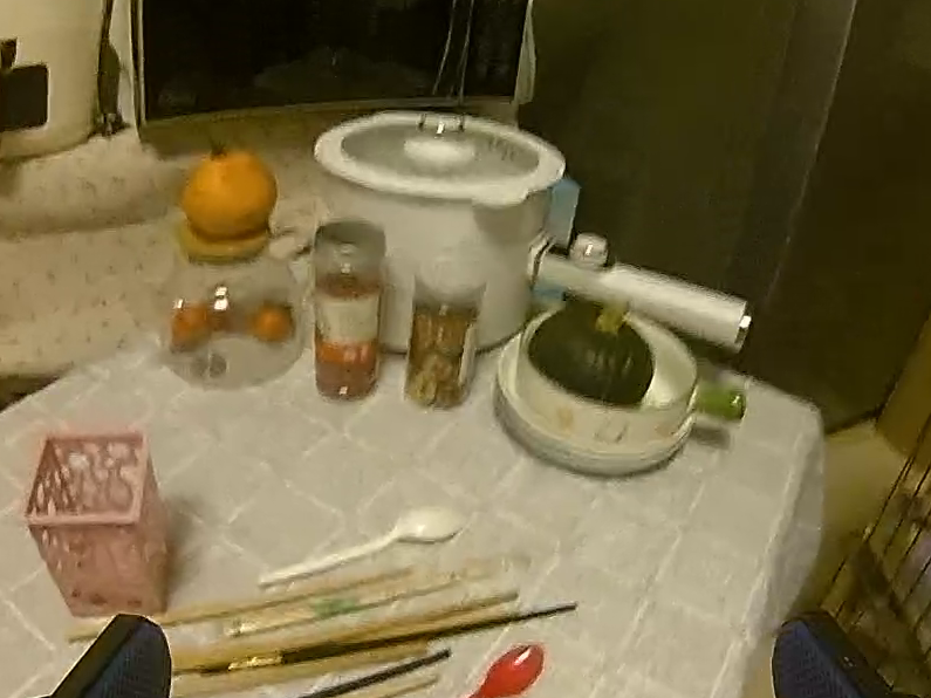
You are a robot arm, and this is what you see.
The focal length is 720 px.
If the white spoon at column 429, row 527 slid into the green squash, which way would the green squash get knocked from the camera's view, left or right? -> right
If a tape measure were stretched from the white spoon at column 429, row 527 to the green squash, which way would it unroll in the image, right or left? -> right
